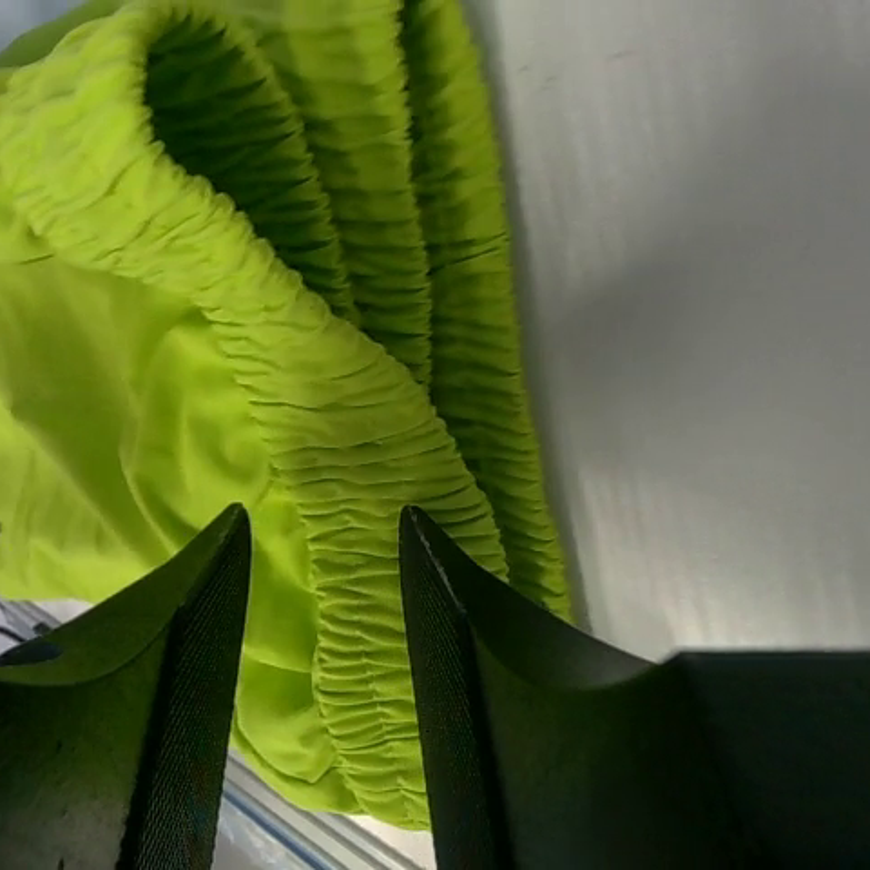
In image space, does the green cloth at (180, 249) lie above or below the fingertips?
Above

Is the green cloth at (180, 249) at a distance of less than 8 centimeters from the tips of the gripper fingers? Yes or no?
Yes

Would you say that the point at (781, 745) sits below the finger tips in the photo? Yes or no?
Yes

